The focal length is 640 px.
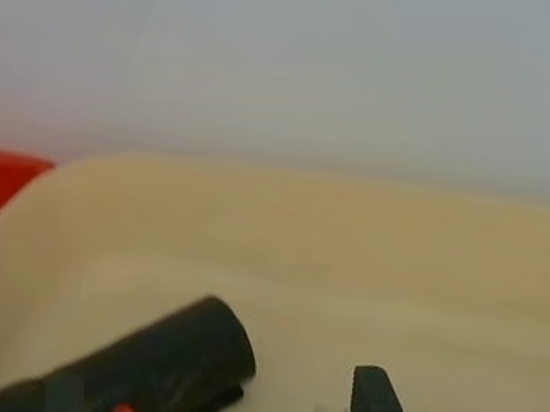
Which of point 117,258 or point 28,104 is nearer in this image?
point 117,258

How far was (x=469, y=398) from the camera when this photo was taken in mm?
316

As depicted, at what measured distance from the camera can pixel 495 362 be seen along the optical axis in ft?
1.097

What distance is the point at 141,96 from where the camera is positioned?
1.375ft

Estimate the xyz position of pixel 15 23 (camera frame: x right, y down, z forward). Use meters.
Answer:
(-0.170, -0.120, 0.407)

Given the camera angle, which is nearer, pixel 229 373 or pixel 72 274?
pixel 229 373

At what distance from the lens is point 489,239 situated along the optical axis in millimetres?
334

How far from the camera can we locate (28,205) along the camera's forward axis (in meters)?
0.327

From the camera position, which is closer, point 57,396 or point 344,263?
point 57,396

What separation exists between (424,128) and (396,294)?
4.05 inches

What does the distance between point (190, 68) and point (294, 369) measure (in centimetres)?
19.7

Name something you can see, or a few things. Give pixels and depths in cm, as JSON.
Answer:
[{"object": "garbage bag", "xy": [166, 364], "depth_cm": 27.9}]

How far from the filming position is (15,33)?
0.410 metres

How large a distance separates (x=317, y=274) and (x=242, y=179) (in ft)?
0.224

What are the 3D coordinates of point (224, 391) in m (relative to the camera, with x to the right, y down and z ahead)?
(-0.023, 0.087, 0.293)

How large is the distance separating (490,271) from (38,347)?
0.788 ft

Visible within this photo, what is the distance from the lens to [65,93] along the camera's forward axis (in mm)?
428

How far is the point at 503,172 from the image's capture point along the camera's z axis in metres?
0.396
